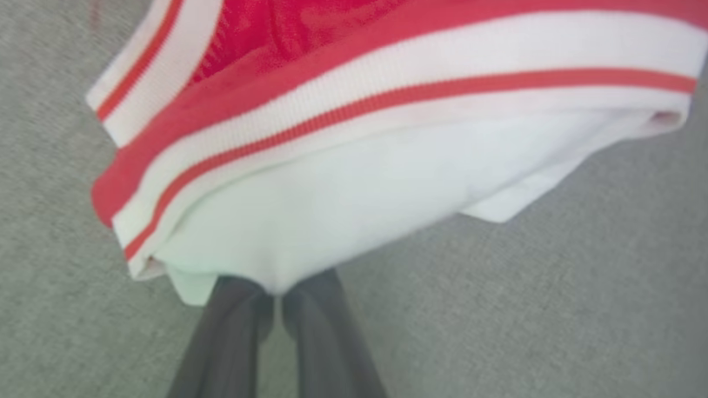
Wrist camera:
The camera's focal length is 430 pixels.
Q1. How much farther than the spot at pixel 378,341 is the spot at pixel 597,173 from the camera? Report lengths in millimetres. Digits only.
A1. 28

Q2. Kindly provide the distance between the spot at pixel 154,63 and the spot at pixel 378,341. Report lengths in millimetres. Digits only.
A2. 107

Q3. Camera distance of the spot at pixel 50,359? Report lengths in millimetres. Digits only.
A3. 113

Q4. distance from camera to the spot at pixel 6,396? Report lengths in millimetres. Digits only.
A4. 109

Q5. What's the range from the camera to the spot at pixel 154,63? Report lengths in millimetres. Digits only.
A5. 113

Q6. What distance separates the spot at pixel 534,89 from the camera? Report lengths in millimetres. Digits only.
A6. 90

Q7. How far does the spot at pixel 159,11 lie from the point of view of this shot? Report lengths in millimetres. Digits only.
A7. 113

